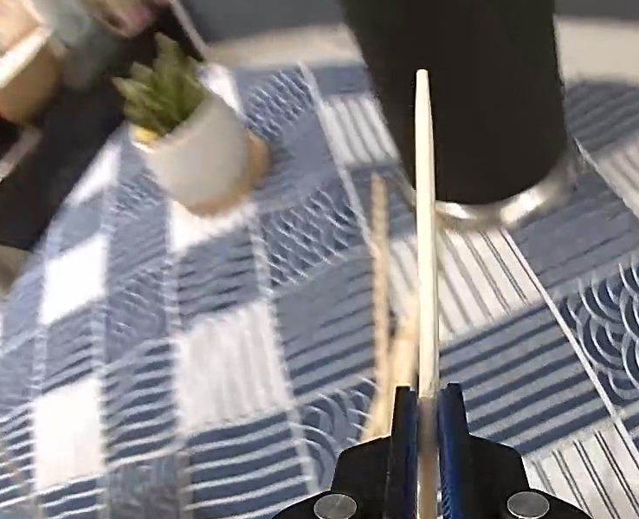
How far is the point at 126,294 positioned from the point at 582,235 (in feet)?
1.034

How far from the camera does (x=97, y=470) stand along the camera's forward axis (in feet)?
0.993

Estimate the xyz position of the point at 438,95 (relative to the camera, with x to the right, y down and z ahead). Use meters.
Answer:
(0.054, -0.077, 0.237)

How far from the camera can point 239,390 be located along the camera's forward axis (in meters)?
0.295

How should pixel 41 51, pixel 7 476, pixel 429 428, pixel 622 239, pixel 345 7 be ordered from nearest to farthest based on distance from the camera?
pixel 429 428 → pixel 345 7 → pixel 622 239 → pixel 7 476 → pixel 41 51

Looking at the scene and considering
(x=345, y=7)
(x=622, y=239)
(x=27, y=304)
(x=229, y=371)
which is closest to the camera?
(x=345, y=7)

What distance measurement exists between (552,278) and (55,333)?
37.1cm

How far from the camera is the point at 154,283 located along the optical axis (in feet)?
1.243

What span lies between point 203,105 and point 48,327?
22.4cm

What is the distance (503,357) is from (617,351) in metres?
0.057

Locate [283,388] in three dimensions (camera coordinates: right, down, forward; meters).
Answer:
(-0.021, 0.070, 0.285)

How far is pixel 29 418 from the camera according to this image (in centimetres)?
35.5

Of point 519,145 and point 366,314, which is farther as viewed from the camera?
point 366,314

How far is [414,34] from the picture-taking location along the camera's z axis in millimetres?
212

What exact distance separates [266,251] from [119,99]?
1.091 ft

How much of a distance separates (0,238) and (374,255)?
39.0 cm

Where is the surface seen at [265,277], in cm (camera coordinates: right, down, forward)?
(-3.4, 1.1, 33.8)

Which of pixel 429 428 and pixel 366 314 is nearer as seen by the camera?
pixel 429 428

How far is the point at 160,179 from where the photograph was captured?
0.381 meters

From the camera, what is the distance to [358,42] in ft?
0.813

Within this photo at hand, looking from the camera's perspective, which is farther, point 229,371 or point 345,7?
point 229,371

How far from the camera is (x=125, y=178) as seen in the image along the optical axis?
0.488 metres

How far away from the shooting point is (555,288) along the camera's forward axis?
0.838 ft
